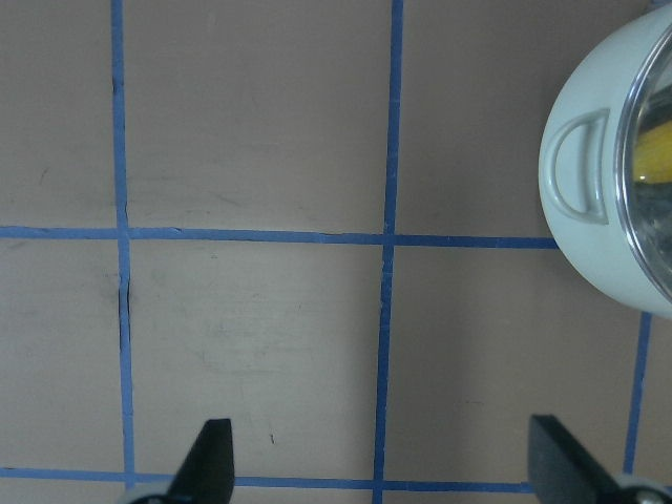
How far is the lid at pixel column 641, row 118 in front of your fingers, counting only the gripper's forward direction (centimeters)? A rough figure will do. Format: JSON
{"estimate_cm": 14}

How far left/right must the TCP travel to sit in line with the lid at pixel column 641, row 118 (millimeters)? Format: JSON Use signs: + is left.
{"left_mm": -170}

